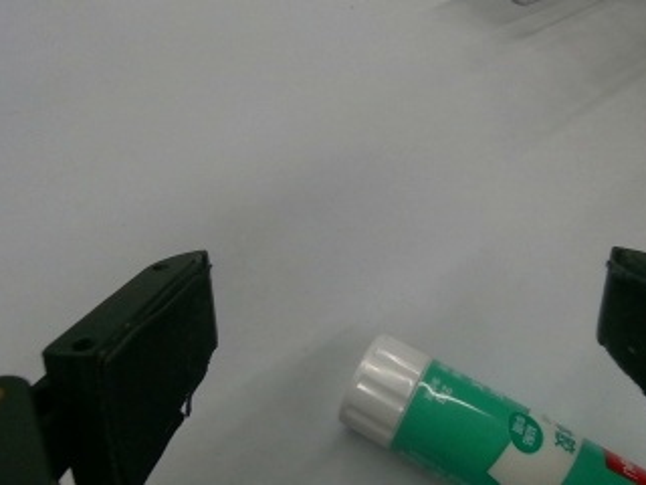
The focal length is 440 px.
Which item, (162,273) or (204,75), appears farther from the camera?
(204,75)

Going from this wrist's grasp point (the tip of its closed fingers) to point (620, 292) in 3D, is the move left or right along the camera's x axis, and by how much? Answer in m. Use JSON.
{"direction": "right", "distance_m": 0.039}

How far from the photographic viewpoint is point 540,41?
0.224 meters

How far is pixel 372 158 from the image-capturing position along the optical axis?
18.0cm

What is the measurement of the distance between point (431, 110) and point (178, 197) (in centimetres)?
11.5

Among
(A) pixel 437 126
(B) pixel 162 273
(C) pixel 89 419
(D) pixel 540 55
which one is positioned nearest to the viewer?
(C) pixel 89 419

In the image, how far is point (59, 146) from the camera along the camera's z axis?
0.637 ft

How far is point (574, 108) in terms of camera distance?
0.193 metres

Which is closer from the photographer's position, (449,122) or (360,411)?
(360,411)

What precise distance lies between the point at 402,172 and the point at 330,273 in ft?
0.180

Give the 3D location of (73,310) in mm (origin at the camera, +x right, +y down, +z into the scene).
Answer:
(-80, 22, 149)

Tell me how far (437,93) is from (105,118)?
15.1 centimetres

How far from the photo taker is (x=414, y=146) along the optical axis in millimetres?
183

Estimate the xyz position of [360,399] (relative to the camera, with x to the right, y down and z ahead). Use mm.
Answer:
(9, 38, 106)

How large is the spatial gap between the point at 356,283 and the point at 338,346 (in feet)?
0.075

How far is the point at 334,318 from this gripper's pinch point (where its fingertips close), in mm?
37

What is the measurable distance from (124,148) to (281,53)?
0.299 ft

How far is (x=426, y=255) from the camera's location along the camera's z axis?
0.152m

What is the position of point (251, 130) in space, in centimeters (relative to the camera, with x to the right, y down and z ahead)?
(-3.0, -4.9, 19.4)

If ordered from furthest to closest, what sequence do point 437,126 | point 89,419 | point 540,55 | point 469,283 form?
1. point 540,55
2. point 437,126
3. point 469,283
4. point 89,419

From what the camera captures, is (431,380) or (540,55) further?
(540,55)

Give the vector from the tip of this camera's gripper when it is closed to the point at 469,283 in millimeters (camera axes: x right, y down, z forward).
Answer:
(30, 7, 33)

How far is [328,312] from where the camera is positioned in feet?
0.468

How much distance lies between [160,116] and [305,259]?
10.2 cm

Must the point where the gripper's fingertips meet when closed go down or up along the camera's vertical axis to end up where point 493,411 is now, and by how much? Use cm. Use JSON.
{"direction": "down", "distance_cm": 3.1}

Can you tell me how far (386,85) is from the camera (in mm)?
208

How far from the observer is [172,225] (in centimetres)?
16.7
